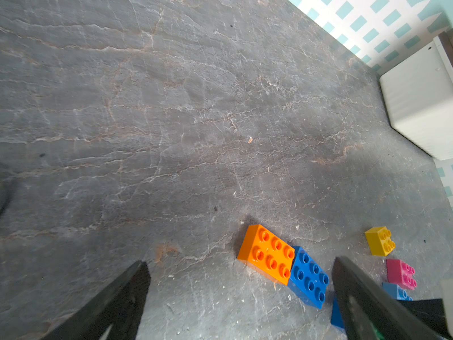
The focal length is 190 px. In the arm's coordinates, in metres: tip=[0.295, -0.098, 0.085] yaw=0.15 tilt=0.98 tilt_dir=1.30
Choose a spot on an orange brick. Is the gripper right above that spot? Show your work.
Orange brick: pixel (266, 253)
Spot straight below the gripper: (190, 264)
Gap right in the image ≈ 0.064 m
Gap up in the image ≈ 0.007 m
Image right, in the arm's axes = (cos(yaw), sin(yaw)) = (cos(0.15), sin(0.15)) = (0.989, 0.149)
Image up, in the arm's axes = (-sin(yaw), cos(yaw)) = (-0.149, 0.989)
Move = gap right × image right + gap up × image up = 0.064 × (0.989, 0.149) + 0.007 × (-0.149, 0.989) = (0.062, 0.016) m
Target = tip + move = (0.295, -0.098) + (0.062, 0.016) = (0.357, -0.082) m
Distance to move = √(0.062² + 0.016²) = 0.064 m
Lined up (within 0.02 m)? 0.064 ≥ 0.02, so no
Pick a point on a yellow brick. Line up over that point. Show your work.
Yellow brick: pixel (380, 240)
Spot straight below the gripper: (190, 264)
Gap right in the image ≈ 0.273 m
Gap up in the image ≈ 0.020 m
Image right, in the arm's axes = (cos(yaw), sin(yaw)) = (cos(0.15), sin(0.15)) = (0.989, 0.149)
Image up, in the arm's axes = (-sin(yaw), cos(yaw)) = (-0.149, 0.989)
Move = gap right × image right + gap up × image up = 0.273 × (0.989, 0.149) + 0.020 × (-0.149, 0.989) = (0.267, 0.060) m
Target = tip + move = (0.295, -0.098) + (0.267, 0.060) = (0.562, -0.038) m
Distance to move = √(0.267² + 0.060²) = 0.274 m
Lined up to begin with (within 0.02 m)? 0.274 ≥ 0.02, so no
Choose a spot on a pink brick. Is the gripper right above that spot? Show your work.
Pink brick: pixel (401, 272)
Spot straight below the gripper: (190, 264)
Gap right in the image ≈ 0.314 m
Gap up in the image ≈ -0.019 m
Image right, in the arm's axes = (cos(yaw), sin(yaw)) = (cos(0.15), sin(0.15)) = (0.989, 0.149)
Image up, in the arm's axes = (-sin(yaw), cos(yaw)) = (-0.149, 0.989)
Move = gap right × image right + gap up × image up = 0.314 × (0.989, 0.149) + (-0.019) × (-0.149, 0.989) = (0.313, 0.028) m
Target = tip + move = (0.295, -0.098) + (0.313, 0.028) = (0.608, -0.070) m
Distance to move = √(0.313² + 0.028²) = 0.314 m
Lined up (within 0.02 m)? 0.314 ≥ 0.02, so no
